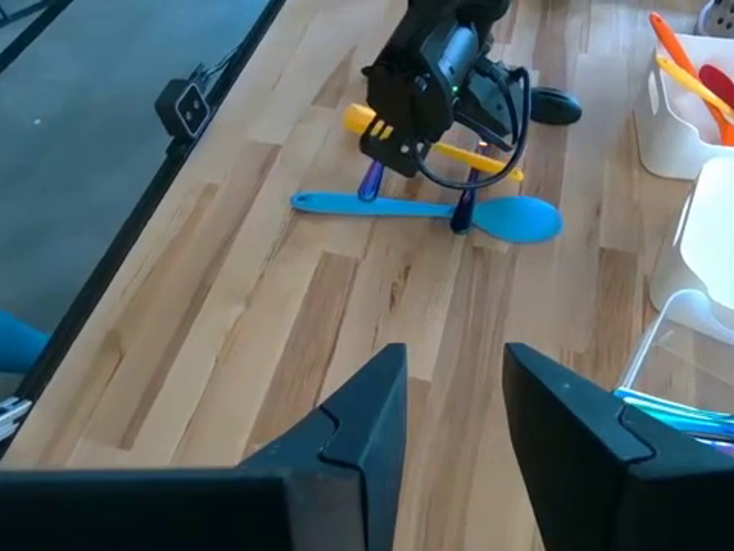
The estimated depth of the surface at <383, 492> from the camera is 7.1 centimeters.
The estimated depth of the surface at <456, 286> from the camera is 46.3 centimeters.
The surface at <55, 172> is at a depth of 172.7 centimeters.
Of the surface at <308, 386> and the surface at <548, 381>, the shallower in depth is the surface at <548, 381>.
